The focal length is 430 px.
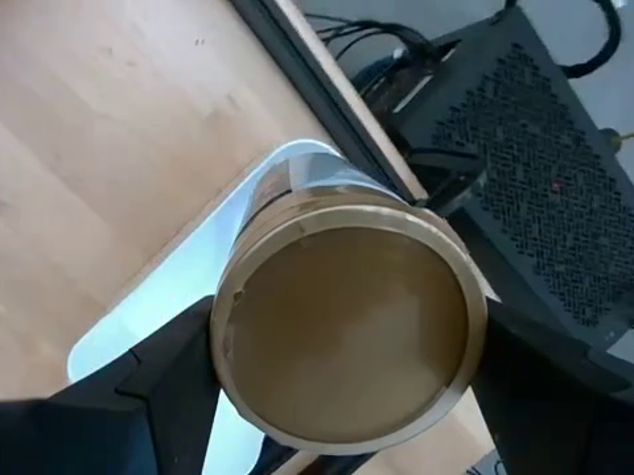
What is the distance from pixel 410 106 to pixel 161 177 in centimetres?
43.8

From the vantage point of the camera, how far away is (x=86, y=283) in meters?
0.294

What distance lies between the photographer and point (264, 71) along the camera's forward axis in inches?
11.19

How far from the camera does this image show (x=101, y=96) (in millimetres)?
265

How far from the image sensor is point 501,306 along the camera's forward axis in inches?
3.81

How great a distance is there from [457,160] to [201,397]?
291 mm

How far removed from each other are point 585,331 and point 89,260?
80.8 cm

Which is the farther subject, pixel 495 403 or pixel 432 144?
pixel 432 144

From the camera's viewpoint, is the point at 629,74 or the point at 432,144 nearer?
the point at 432,144

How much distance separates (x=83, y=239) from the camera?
0.937 ft

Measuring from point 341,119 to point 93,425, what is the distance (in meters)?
0.267

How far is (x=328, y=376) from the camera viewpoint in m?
0.091

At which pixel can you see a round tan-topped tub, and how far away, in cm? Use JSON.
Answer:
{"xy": [344, 323], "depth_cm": 8.9}

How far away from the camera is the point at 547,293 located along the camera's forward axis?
2.395ft

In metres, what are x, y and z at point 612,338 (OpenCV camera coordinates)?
(0.530, 0.182, 0.785)

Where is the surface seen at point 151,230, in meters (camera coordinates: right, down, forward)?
(-0.116, -0.005, 0.294)

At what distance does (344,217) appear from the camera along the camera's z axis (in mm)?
82

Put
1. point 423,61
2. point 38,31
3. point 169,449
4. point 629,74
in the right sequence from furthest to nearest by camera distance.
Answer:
point 629,74, point 423,61, point 38,31, point 169,449
